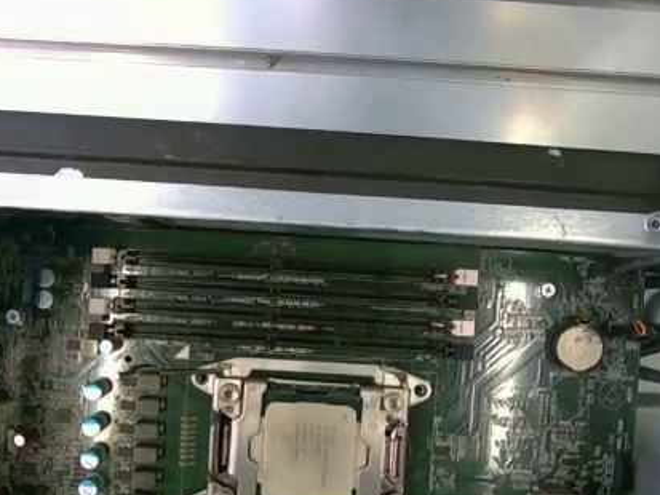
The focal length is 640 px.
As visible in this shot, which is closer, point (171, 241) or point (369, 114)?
point (171, 241)

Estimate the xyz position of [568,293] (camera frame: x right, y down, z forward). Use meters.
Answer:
(0.104, 0.020, 0.284)

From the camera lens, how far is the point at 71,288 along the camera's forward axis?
0.880 feet

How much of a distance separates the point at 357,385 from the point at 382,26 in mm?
169

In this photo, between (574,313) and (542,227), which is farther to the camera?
(574,313)

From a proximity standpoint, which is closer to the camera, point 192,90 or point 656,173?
point 656,173

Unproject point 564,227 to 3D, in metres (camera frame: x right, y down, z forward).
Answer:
(0.047, -0.004, 0.130)

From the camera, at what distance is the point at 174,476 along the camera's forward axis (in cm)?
26.7

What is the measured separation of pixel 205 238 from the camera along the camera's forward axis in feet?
0.896

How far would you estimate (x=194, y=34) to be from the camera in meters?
0.302

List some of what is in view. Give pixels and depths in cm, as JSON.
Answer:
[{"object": "green motherboard", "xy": [536, 428], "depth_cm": 28.0}, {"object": "cpu", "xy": [312, 451], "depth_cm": 26.4}]

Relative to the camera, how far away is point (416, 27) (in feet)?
1.016

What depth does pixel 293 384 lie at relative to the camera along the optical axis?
0.269 m

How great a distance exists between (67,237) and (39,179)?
0.159 m

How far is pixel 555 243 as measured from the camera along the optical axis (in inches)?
5.15

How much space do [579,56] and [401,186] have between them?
22.7 cm

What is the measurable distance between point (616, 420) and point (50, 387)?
25.0cm

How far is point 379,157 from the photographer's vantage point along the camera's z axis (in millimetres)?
127
